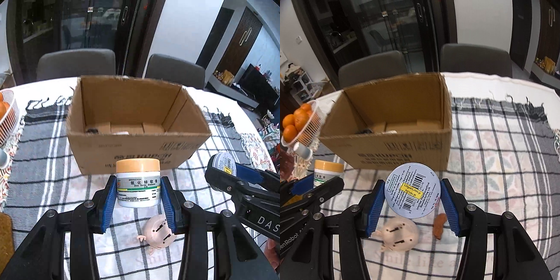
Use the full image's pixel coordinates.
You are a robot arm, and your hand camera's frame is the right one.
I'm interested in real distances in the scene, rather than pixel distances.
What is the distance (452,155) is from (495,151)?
114 millimetres

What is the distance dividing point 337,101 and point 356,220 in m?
0.27

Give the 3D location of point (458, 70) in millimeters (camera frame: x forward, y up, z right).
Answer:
(535, 317, 180)

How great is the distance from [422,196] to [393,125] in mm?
290

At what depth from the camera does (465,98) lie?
1.335ft

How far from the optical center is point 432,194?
0.341 feet

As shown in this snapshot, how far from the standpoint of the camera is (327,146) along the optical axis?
213 millimetres

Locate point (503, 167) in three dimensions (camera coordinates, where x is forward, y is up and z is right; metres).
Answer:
(0.267, -0.062, 0.201)

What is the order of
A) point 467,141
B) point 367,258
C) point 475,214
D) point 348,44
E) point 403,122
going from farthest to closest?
point 348,44
point 403,122
point 467,141
point 367,258
point 475,214

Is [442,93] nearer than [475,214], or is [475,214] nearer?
[475,214]

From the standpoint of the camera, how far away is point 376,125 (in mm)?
372

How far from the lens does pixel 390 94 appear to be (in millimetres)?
286

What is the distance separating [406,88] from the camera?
0.896 ft

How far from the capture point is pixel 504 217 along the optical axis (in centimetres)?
6.1

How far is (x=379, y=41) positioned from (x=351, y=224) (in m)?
1.59

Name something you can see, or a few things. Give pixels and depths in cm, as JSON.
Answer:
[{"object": "box", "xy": [389, 149], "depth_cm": 20.1}, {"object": "round blue tin", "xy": [412, 190], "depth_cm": 10.5}, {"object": "checked cloth", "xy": [507, 161], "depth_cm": 27.3}, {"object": "pink pig-shaped toy", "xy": [400, 234], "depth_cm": 19.3}]

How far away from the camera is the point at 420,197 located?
104mm

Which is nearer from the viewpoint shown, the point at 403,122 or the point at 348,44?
the point at 403,122
